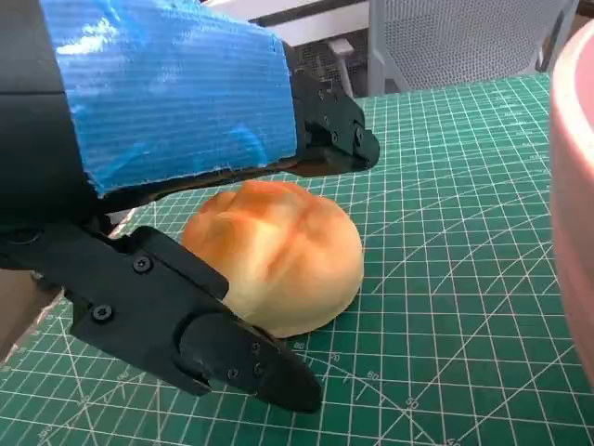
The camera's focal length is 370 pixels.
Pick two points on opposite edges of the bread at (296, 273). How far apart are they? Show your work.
Real size ≈ 6.4 cm
Endpoints: (237, 190), (329, 320)
Apparent size = √((329 − 237)² + (320 − 190)²) = 159 px
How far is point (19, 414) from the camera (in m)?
0.146
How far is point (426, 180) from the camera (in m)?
0.210
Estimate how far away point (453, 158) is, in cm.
22.2
